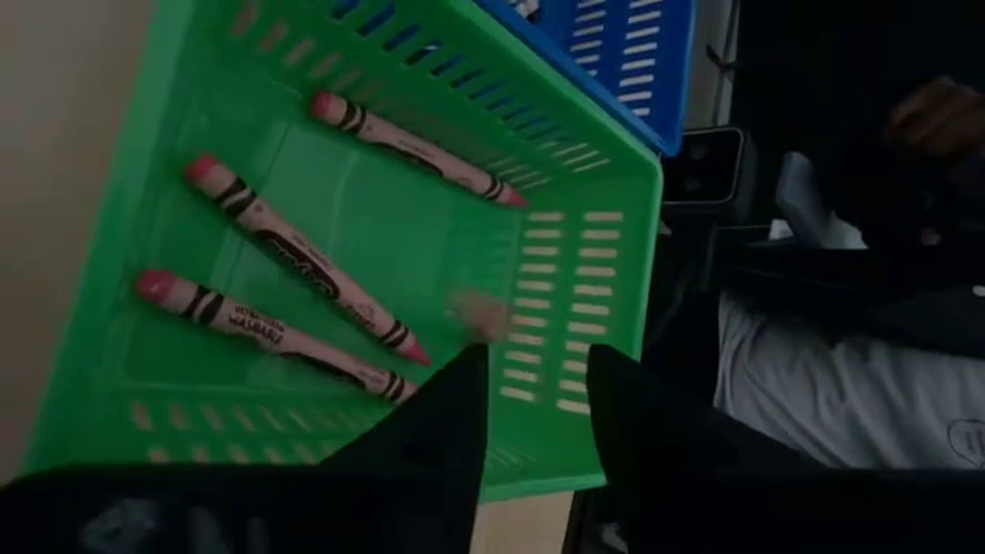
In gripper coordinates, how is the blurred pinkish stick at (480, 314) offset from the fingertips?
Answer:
Left: 0.6 inches, then down: 0.9 inches, then forward: 3.1 inches
